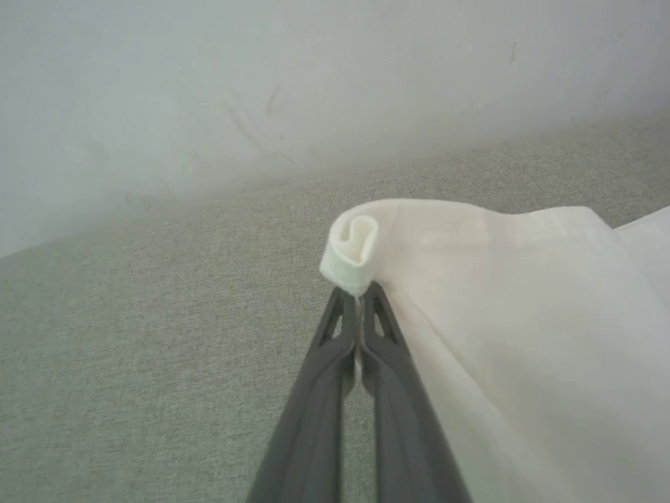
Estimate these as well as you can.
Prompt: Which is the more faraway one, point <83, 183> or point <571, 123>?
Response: point <83, 183>

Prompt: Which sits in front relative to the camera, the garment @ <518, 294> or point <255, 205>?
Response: garment @ <518, 294>

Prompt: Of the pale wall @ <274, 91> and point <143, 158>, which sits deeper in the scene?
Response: point <143, 158>

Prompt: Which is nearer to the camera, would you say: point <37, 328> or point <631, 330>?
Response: point <631, 330>

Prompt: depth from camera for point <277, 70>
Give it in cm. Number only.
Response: 27.0

